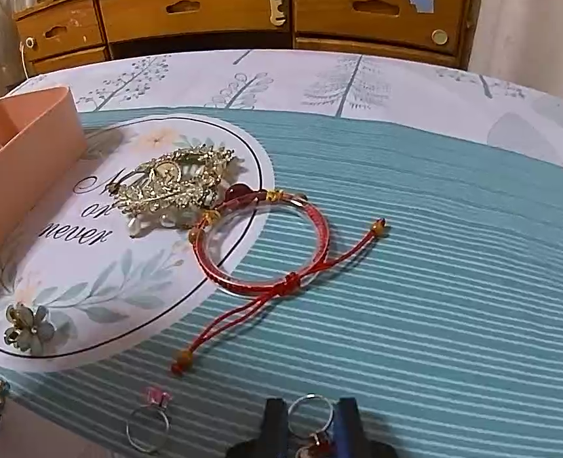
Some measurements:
Q1. i need the depth for the surface at (334,419)
Give it in metres. No need to be exact. Just the number.
A1. 0.11

Q2. The surface at (425,221) and the surface at (428,323): which one is nearer to the camera?
A2. surface at (428,323)

Q3. Which is closer to the camera if you compare the surface at (179,188) and the surface at (385,403)?
A3. surface at (385,403)

Q4. Let me know the depth of the surface at (166,161). Give it in metres. No need to be exact. Just the number.
A4. 0.23

Q5. how far is the surface at (179,188) from the surface at (385,403) in real life
Give it in metres. No need to be exact. Just the number.
A5. 0.14

Q6. the surface at (120,182) further than 0.4 m from cam
A6. no

